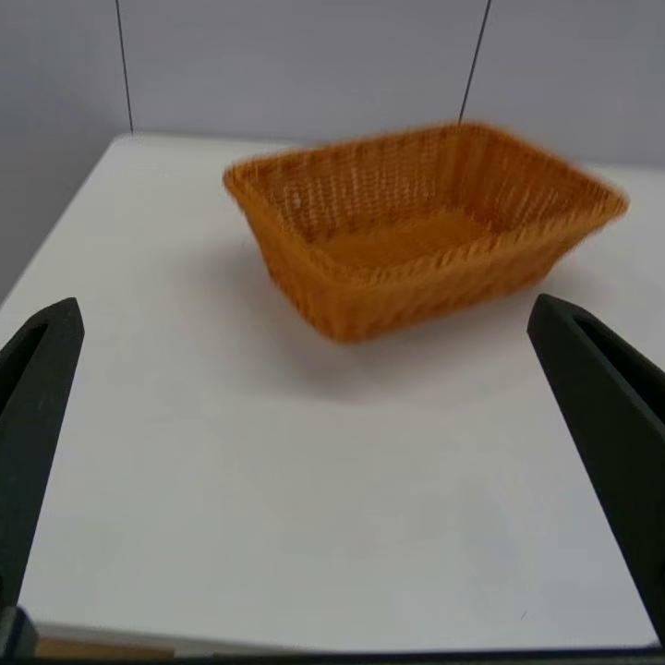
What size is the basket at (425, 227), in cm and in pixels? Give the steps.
Physical size ≈ 28.9 cm
Edge pixels: (264, 261), (588, 175)
Size in pixels = √((588 − 264)² + (261 − 175)²) = 335 px
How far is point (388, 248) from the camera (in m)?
0.570
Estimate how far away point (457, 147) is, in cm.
59.9
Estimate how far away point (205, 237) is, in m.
0.570
